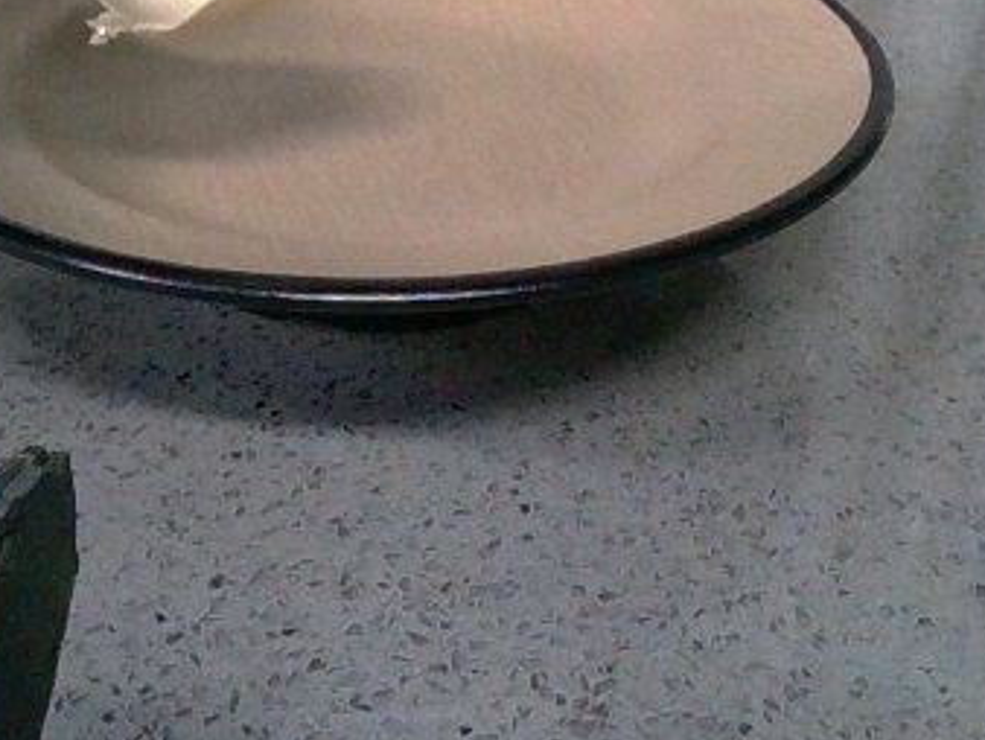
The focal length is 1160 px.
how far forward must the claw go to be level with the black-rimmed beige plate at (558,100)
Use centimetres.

About 19.5 cm.

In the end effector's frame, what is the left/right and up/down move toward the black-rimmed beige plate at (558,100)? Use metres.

Right: 0.024 m and down: 0.050 m.

